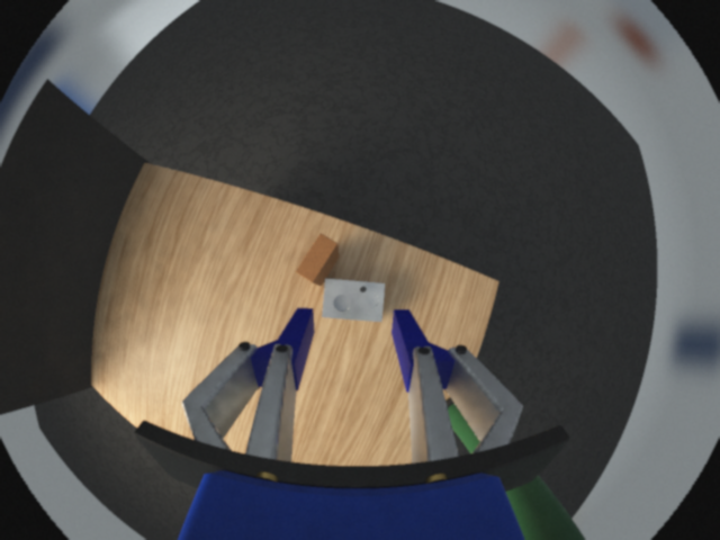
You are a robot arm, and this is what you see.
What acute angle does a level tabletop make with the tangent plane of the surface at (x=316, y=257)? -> ~0 deg
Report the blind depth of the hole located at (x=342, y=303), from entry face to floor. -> ~7 mm
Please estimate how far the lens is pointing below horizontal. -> ~83 deg
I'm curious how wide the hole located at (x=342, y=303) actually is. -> ~34 mm
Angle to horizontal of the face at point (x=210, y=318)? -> ~0 deg
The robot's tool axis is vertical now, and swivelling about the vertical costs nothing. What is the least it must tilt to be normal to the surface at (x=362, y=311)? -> ~0 deg
